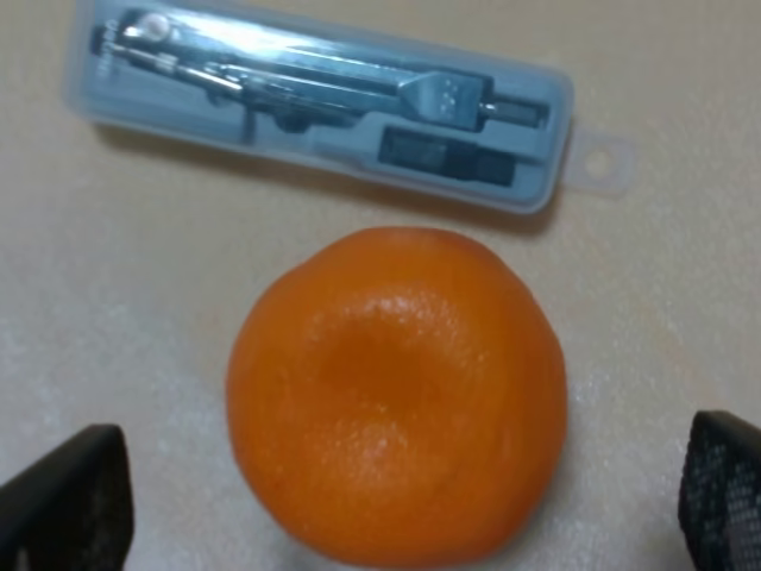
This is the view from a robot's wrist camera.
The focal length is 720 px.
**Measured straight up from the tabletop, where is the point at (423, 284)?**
2.2 inches

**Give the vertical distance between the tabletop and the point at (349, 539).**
2.3 inches

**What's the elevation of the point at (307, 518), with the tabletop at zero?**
2.2 inches

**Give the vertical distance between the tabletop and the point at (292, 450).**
2.2 inches

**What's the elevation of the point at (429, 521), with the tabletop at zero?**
2.4 inches

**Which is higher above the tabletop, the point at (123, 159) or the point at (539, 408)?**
the point at (539, 408)

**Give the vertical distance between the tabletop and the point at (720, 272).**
0.0 inches

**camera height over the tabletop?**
7.6 inches

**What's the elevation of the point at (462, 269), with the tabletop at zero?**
2.1 inches

